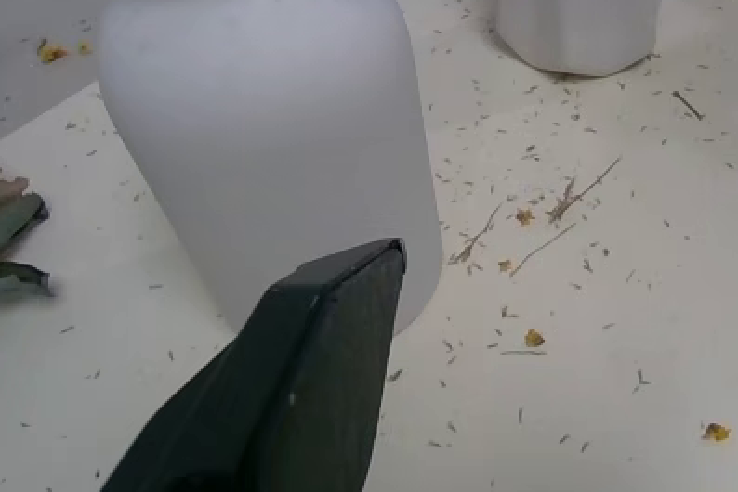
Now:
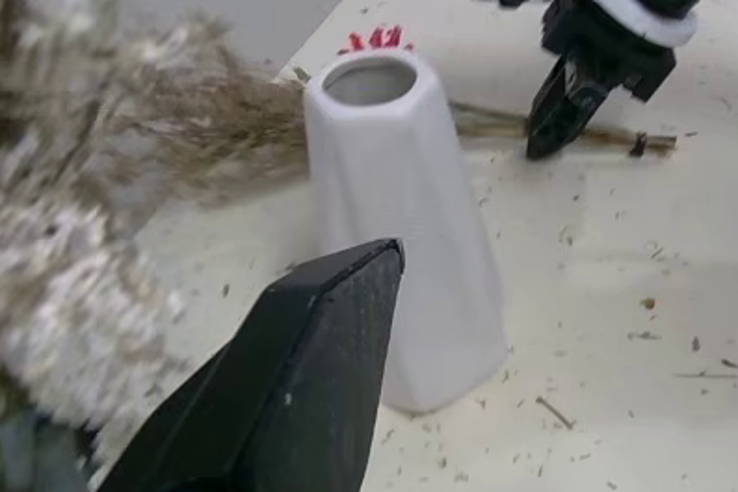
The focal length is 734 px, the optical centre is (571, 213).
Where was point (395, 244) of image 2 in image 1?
on the gripper
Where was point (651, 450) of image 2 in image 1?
out of view
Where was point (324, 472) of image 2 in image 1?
on the gripper
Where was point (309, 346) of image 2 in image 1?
on the gripper
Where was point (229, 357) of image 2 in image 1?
on the gripper
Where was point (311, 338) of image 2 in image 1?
on the gripper
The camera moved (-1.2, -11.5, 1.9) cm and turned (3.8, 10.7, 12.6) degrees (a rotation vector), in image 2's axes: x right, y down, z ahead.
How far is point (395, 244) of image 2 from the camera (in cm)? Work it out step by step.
Match in image 1: it moves with the camera, so can't triangulate
Depth by eye ~ 10.2 cm
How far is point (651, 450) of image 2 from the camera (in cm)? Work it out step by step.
Match in image 1: out of view, so can't triangulate
Depth by eye ~ 29.7 cm
